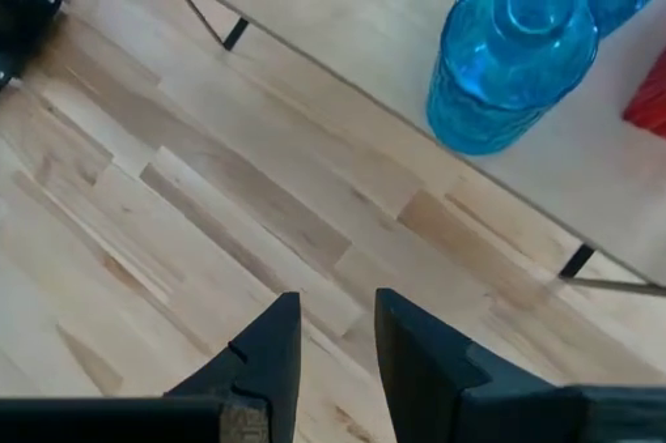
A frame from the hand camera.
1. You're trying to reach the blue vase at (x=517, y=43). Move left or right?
Easy: right.
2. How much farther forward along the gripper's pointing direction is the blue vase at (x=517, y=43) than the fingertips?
8.1 cm along the approach axis.
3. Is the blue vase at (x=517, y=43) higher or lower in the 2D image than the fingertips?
In the 2D image, the blue vase at (x=517, y=43) appears higher than the fingertips.
